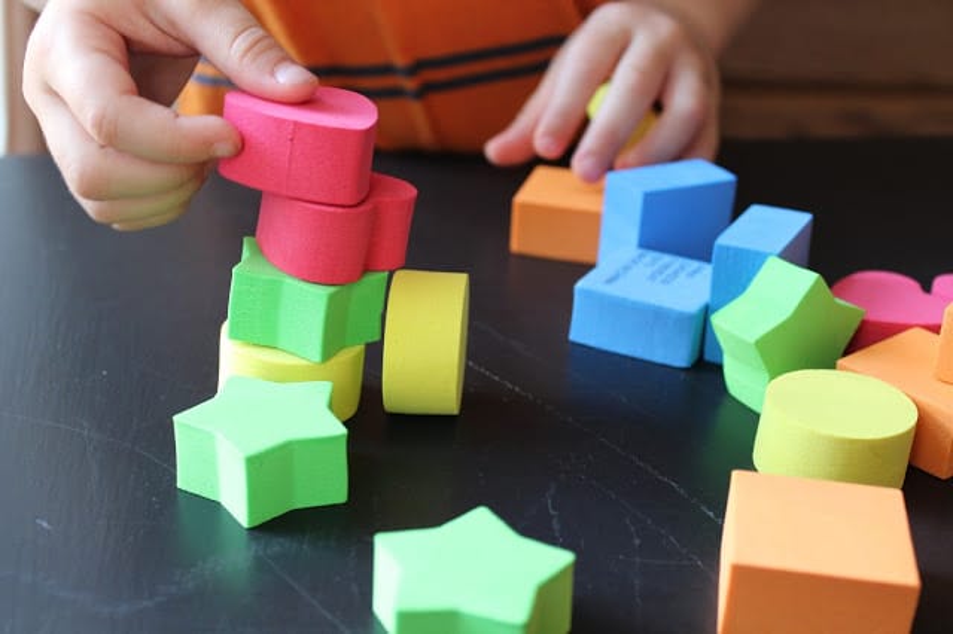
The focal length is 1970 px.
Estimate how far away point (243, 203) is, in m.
0.618
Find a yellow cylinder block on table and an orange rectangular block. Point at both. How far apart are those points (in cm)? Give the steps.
Yellow cylinder block on table: pixel (836, 427), depth ~ 45.2 cm
Orange rectangular block: pixel (556, 216), depth ~ 59.1 cm
Gap across the image ~ 8.1 cm
Depth gap = 59.1 - 45.2 = 13.9 cm
Total distance = sqrt(gap across the image**2 + depth gap**2) = sqrt(8.1**2 + 13.9**2) = 16.1 cm
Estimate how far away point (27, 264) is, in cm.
55.6
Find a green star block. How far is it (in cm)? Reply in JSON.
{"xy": [262, 448], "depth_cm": 43.3}
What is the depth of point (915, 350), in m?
0.501
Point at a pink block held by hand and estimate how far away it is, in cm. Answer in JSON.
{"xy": [304, 146], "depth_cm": 45.7}
